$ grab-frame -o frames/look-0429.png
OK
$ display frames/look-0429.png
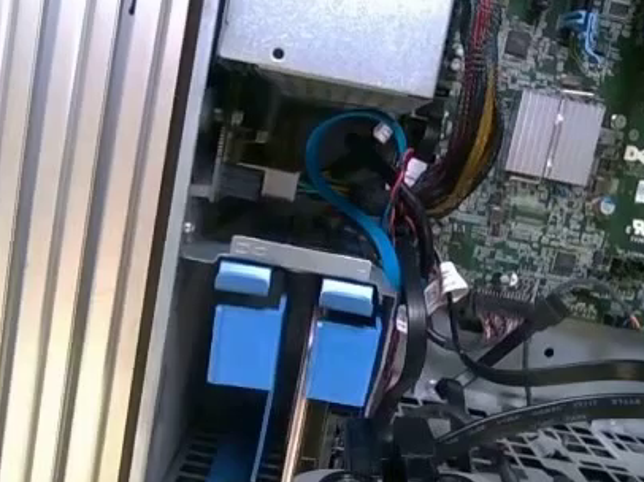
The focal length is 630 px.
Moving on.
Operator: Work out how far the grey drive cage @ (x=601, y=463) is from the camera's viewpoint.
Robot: 307 mm.
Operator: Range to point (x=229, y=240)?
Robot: 206 mm.
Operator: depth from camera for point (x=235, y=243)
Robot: 194 mm.
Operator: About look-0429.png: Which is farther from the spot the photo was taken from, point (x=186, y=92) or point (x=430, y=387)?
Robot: Point (x=430, y=387).
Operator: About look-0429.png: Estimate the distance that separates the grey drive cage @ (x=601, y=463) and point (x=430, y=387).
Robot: 94 mm.
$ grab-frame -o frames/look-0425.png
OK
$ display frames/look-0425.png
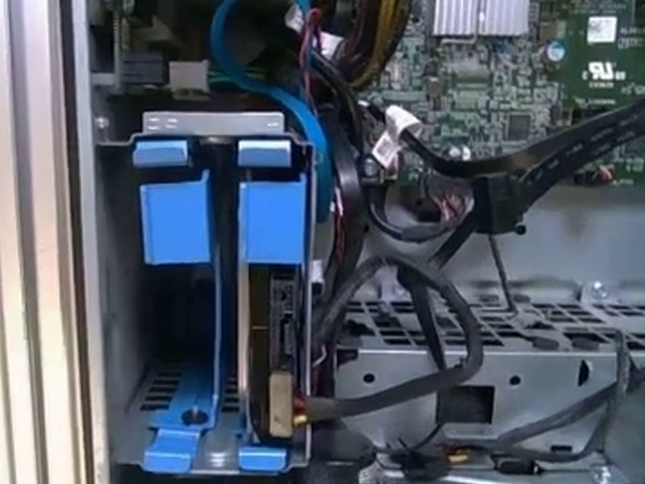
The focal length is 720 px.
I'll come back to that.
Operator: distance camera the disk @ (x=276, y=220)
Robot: 228 mm.
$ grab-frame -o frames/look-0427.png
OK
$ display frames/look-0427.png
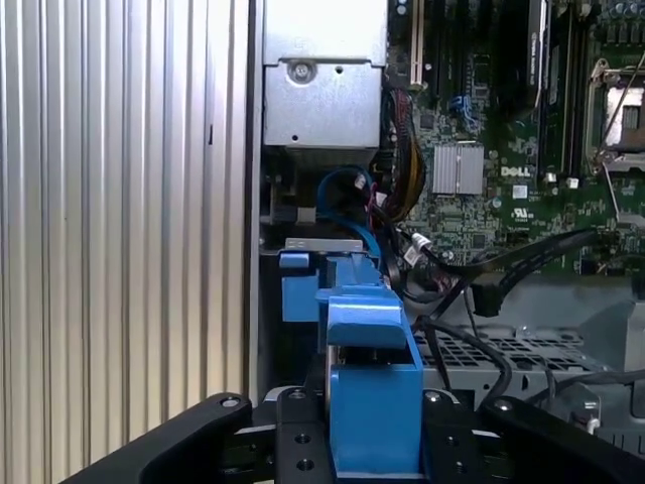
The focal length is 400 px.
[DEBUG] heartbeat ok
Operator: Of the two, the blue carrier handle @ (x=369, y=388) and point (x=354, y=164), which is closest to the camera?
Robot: The blue carrier handle @ (x=369, y=388).
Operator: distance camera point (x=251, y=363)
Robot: 217 mm.
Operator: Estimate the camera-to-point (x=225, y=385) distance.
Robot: 389 mm.
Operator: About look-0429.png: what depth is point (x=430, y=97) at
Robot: 178 mm.
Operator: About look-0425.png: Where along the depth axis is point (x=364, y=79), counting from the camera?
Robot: 301 mm.
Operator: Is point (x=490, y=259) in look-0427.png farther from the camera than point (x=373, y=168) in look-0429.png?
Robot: Yep.
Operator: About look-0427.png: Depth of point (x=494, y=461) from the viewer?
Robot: 101 mm.
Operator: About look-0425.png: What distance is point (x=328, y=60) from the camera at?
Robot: 278 mm.
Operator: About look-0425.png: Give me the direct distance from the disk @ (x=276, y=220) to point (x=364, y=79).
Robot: 100 mm.
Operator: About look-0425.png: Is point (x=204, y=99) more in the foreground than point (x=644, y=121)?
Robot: Yep.
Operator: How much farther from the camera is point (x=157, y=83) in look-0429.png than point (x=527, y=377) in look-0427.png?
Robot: 51 mm.
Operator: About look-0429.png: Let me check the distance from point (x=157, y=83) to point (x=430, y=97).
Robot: 204 mm.
